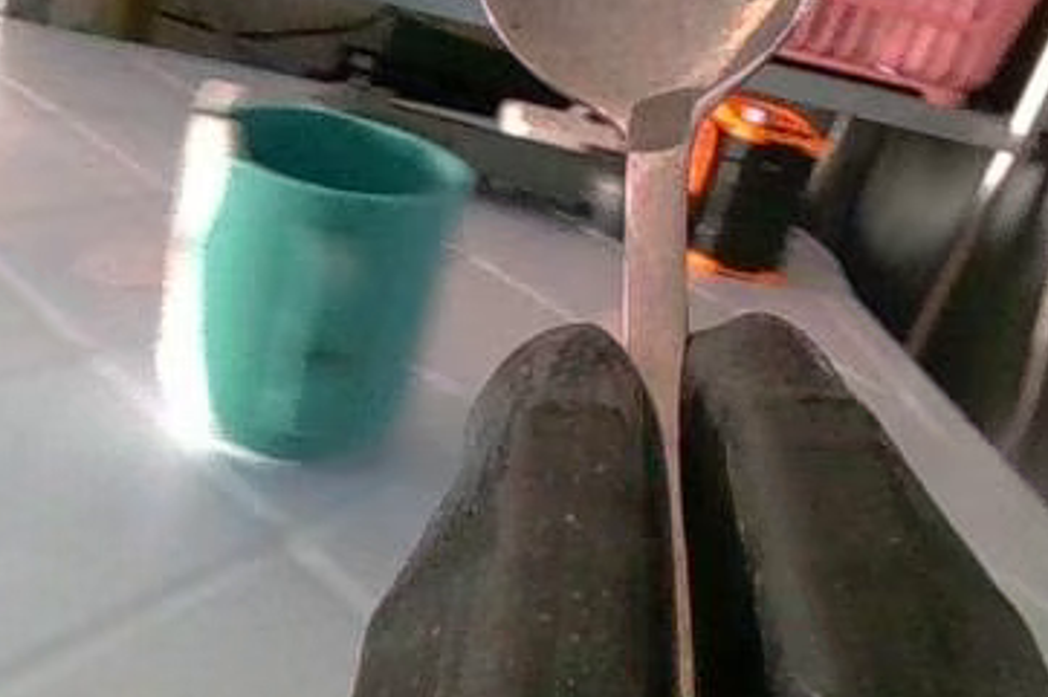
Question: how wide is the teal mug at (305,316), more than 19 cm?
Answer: no

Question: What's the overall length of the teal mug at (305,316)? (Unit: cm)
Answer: 11.5 cm

